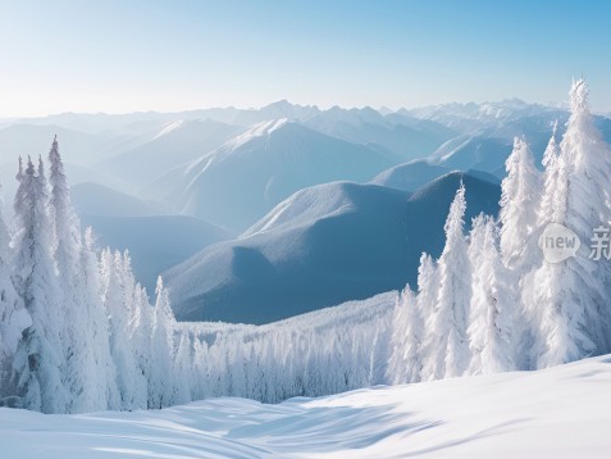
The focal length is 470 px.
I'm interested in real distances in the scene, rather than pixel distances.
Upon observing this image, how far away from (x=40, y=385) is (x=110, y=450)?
767 inches

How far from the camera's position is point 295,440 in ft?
55.7

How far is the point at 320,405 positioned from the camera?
2670 cm

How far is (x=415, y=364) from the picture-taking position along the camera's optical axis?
43.1m

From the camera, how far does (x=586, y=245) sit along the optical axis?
76.5 ft

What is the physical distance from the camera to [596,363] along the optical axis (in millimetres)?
15365

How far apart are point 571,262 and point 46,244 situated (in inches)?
1049

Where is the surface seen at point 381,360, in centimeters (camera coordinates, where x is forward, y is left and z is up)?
(7538, -1221, -2123)

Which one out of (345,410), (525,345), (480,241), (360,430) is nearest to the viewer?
(360,430)

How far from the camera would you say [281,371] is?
76802 millimetres

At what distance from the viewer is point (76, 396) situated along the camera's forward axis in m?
26.2

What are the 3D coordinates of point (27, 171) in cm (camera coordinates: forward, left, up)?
(2412, 1394, 289)

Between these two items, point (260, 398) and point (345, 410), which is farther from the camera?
point (260, 398)

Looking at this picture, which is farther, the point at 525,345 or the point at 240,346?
the point at 240,346

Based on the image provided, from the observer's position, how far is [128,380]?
38825mm

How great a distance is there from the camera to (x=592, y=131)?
23802mm

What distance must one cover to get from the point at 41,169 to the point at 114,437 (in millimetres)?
20424

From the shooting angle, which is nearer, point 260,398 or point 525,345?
point 525,345

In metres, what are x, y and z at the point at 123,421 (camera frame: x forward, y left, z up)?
(12.43, 4.79, -5.07)

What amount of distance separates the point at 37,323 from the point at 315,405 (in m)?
15.7

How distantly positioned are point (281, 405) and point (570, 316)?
59.5 feet

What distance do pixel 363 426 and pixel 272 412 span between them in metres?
12.1

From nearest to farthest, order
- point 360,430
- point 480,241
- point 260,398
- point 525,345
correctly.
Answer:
point 360,430 < point 525,345 < point 480,241 < point 260,398
